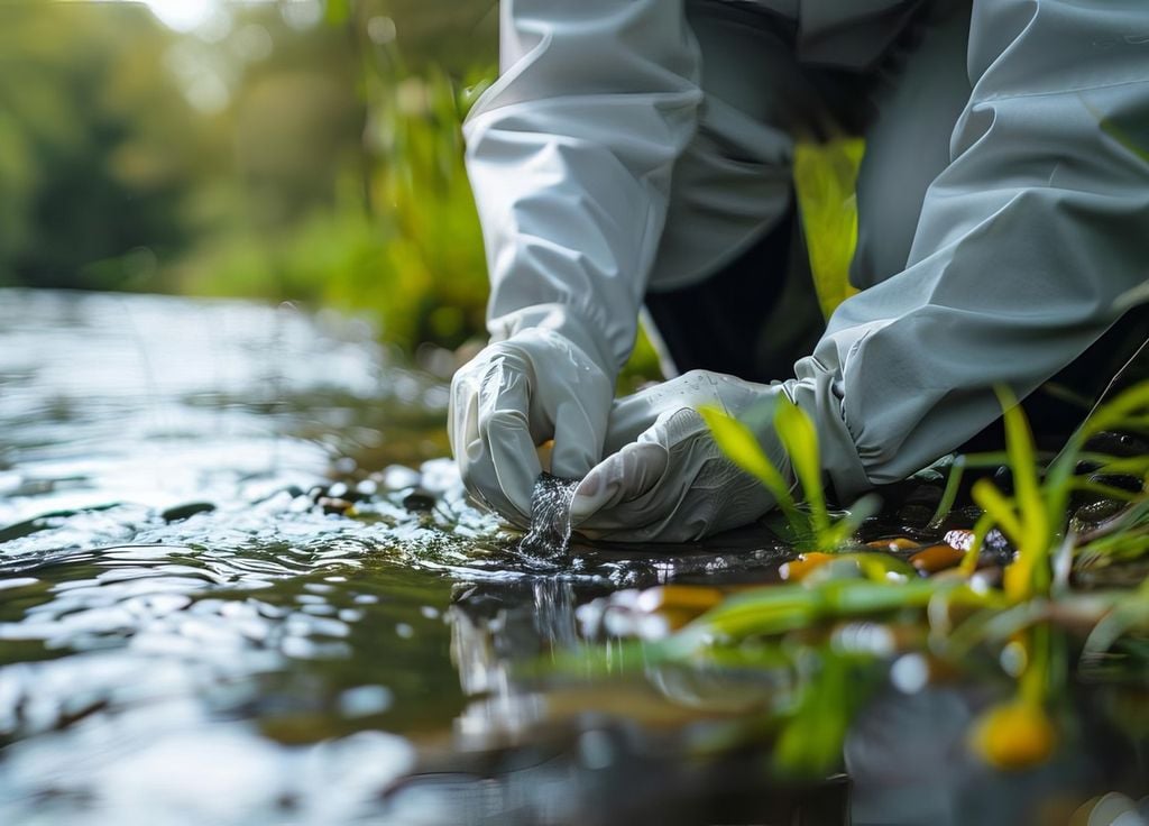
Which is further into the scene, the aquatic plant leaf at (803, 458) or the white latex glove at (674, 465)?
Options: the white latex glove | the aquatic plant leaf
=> the white latex glove
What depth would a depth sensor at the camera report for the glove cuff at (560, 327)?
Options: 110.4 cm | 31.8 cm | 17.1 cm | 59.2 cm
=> 110.4 cm
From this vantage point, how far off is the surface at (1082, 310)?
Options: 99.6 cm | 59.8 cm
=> 99.6 cm
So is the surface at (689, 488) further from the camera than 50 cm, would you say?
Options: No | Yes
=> Yes
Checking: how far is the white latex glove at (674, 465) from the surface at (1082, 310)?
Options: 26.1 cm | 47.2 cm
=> 26.1 cm
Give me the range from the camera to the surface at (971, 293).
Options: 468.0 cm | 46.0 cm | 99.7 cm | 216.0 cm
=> 99.7 cm
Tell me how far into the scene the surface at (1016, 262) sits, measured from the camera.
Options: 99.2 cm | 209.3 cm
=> 99.2 cm
